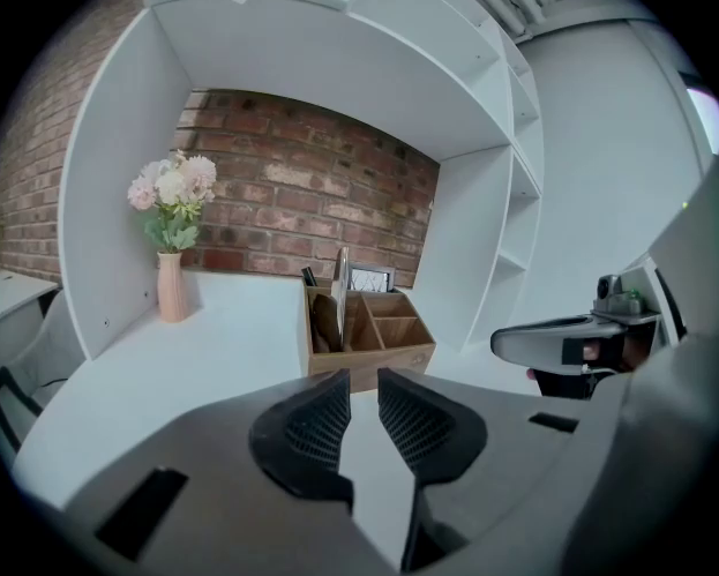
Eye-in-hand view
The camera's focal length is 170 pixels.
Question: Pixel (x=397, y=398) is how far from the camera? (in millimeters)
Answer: 83 millimeters

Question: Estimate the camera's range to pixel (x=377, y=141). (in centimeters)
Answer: 43.2 centimeters

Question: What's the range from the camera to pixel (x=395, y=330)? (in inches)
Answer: 11.2 inches

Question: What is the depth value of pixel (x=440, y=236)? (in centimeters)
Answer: 45.8 centimeters

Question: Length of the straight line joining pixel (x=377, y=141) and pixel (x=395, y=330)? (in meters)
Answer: 0.537 meters

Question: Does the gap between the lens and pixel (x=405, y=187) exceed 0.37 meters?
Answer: Yes

